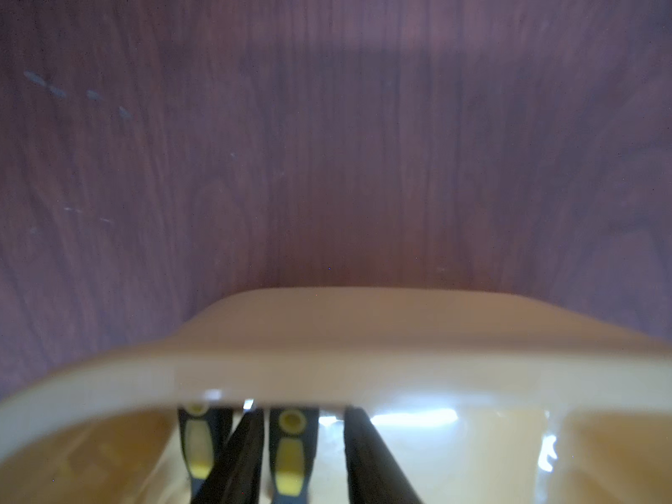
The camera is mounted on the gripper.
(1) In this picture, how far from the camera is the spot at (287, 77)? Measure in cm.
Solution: 8.5
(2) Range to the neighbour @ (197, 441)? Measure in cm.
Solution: 8.6
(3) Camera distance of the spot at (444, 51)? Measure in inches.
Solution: 3.5
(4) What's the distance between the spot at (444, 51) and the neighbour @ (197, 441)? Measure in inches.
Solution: 5.3
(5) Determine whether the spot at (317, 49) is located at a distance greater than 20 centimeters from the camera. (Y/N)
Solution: N
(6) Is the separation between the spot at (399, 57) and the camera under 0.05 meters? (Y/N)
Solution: N
